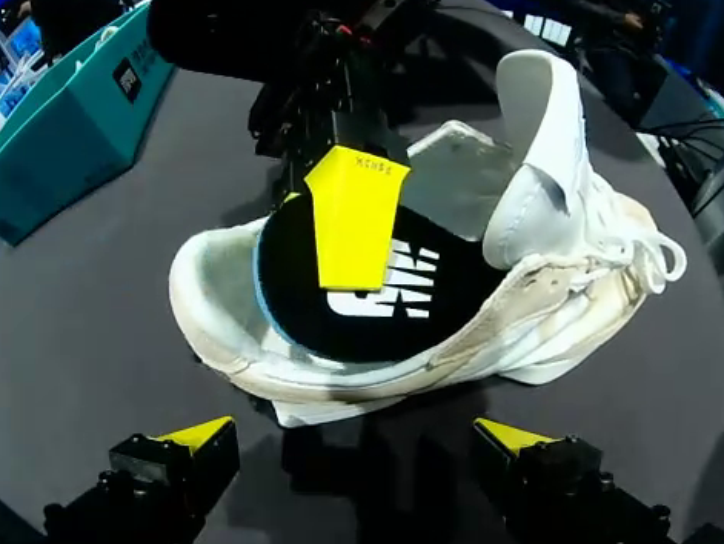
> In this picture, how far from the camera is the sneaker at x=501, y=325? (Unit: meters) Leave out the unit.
0.092
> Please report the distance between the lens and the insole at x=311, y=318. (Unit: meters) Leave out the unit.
0.103
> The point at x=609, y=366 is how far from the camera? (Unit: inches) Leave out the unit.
6.7
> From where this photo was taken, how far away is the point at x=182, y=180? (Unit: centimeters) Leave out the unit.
27.1
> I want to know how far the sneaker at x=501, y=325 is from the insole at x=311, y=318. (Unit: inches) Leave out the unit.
2.4
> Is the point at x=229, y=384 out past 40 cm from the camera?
no
